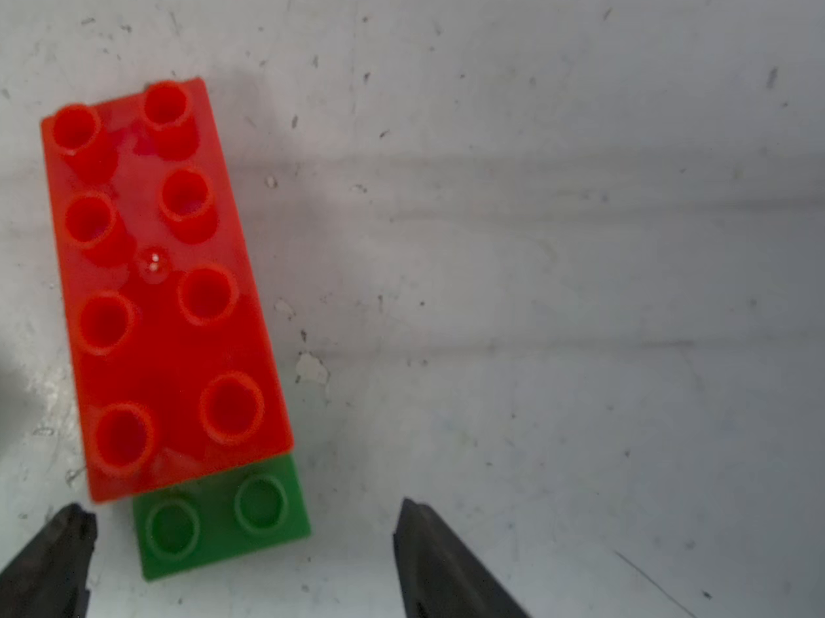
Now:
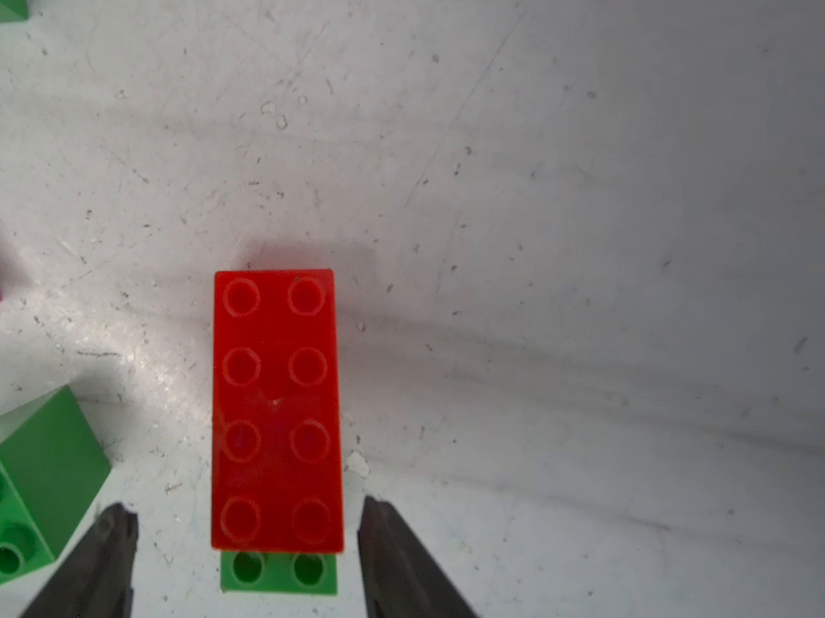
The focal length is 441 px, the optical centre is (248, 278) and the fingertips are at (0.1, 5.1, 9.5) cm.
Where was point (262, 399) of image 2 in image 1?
[126, 257]
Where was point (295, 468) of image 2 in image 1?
[191, 339]
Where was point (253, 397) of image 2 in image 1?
[112, 258]
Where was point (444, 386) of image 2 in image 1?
[392, 234]
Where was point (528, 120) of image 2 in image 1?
out of view
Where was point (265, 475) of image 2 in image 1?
[149, 364]
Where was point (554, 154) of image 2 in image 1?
out of view
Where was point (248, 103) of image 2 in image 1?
out of view
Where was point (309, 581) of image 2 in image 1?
[266, 523]
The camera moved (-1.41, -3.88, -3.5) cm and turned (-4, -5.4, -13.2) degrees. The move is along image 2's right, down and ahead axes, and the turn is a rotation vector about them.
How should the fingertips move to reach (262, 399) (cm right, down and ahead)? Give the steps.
Same point in image 1: (126, 257)
Lens distortion: small
Corrected for the turn = (126, 257) rotated by (4, 5.4, 13.2) degrees = (180, 205)
Shift in y = 205 − 399 = -194 px
Pixels from centre = 205 − 278 = -73 px
Depth = (focal length × move down − pixels from centre × move ahead) / shift = (441 × (-3.88) − (-73) × (-3.5)) / (-194) = (-1711.08 − 255.5) / (-194) = -1966.58 / (-194) = 10.1 cm
Right of the camera ≈ 0.3 cm
Down from the camera ≈ 2.6 cm
From the fingertips = (right, down, depth) − fingertips = (0.3, 2.6, 10.1) − (0.1, 5.1, 9.5) = (0.2, -2.5, 0.6) cm
If I closed now, would that point be between the fingertips? no
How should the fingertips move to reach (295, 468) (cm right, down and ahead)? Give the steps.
Same point in image 1: (191, 339)
Lens distortion: small
Corrected for the turn = (191, 339) rotated by (4, 5.4, 13.2) degrees = (224, 298)
Shift in y = 298 − 468 = -170 px
Pixels from centre = 298 − 278 = 20 px
Depth = (focal length × move down − pixels from centre × move ahead) / shift = (441 × (-3.88) − 20 × (-3.5)) / (-170) = (-1711.08 − (-70)) / (-170) = -1641.08 / (-170) = 9.7 cm
Right of the camera ≈ 1.0 cm
Down from the camera ≈ 3.9 cm
From the fingertips = (right, down, depth) − fingertips = (1.0, 3.9, 9.7) − (0.1, 5.1, 9.5) = (0.9, -1.2, 0.2) cm
If I closed now, would that point be between the fingertips? maybe
